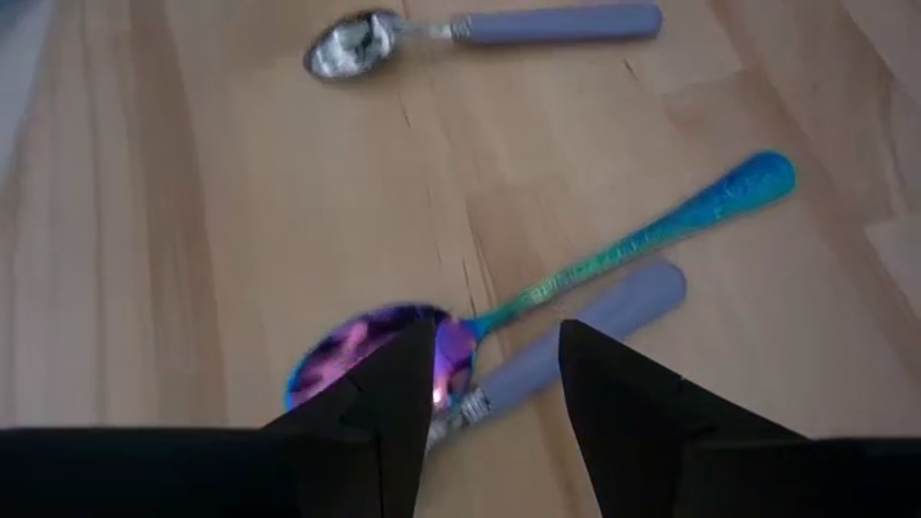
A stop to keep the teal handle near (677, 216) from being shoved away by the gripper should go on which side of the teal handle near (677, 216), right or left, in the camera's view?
right

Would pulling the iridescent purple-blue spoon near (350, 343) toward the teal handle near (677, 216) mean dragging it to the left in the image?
no

